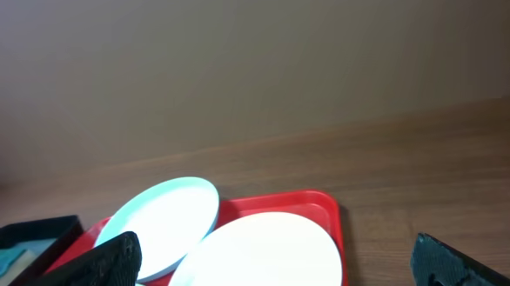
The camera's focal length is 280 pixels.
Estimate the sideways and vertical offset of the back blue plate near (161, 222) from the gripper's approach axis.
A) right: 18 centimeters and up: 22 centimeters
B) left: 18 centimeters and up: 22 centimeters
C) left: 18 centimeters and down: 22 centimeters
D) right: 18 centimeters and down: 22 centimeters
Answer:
C)
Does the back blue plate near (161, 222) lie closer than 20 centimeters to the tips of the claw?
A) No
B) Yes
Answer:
A)
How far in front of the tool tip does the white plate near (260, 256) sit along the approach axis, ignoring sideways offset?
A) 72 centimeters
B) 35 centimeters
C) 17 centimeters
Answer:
C)
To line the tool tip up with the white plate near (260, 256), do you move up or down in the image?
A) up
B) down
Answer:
B)
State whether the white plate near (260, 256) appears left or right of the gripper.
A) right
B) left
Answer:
B)
